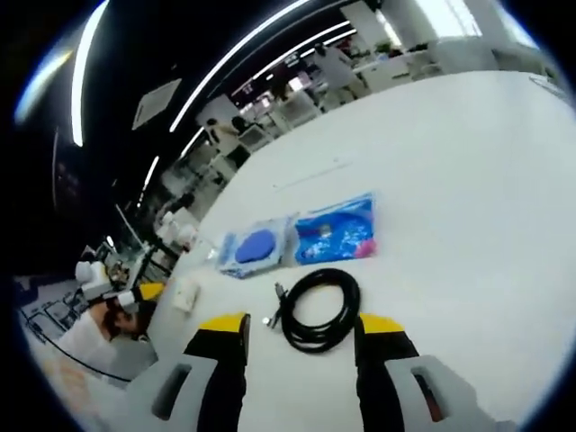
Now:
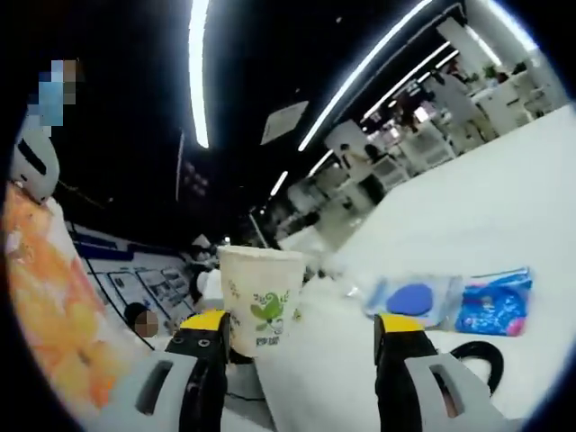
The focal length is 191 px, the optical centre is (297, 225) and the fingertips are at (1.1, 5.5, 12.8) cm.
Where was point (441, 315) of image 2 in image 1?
[280, 253]
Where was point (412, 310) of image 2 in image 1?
[258, 255]
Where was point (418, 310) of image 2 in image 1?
[262, 254]
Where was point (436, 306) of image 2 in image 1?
[277, 246]
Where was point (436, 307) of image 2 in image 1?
[277, 247]
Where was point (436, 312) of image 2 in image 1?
[277, 252]
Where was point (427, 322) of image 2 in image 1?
[270, 262]
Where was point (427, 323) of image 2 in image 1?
[270, 263]
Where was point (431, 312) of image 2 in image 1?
[273, 253]
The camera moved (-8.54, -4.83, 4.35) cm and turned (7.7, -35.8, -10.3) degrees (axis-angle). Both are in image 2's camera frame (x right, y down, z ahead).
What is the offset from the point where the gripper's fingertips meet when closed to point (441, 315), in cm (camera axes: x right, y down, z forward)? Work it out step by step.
Same point in image 1: (280, 253)
Lens distortion: too large to triangulate
Depth ≈ 22.1 cm
Right of the camera ≈ 23.8 cm
Down from the camera ≈ 14.9 cm
Offset = (right, down, depth) − fingertips = (23.8, 14.9, 22.1) − (1.1, 5.5, 12.8) = (22.7, 9.4, 9.3) cm
Would the fingertips close on that exact spot? no
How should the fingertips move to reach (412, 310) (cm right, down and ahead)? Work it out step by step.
Same point in image 1: (258, 255)
Lens distortion: too large to triangulate
Depth ≈ 27.7 cm
Right of the camera ≈ 21.0 cm
Down from the camera ≈ 15.6 cm
Offset = (right, down, depth) − fingertips = (21.0, 15.6, 27.7) − (1.1, 5.5, 12.8) = (19.9, 10.1, 14.9) cm
Would the fingertips close on that exact spot? no
